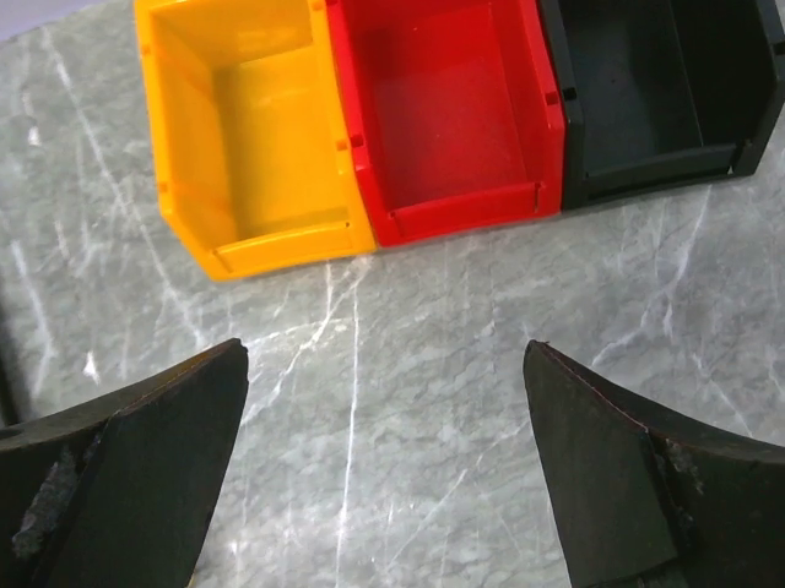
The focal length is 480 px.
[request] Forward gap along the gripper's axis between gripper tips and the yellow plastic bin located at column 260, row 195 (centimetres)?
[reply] 20.9 centimetres
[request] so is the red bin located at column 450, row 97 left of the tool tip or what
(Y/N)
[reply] N
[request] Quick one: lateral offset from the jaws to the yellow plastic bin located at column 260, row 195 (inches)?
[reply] Left by 4.1 inches
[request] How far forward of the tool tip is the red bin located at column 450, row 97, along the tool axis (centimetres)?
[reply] 25.5 centimetres
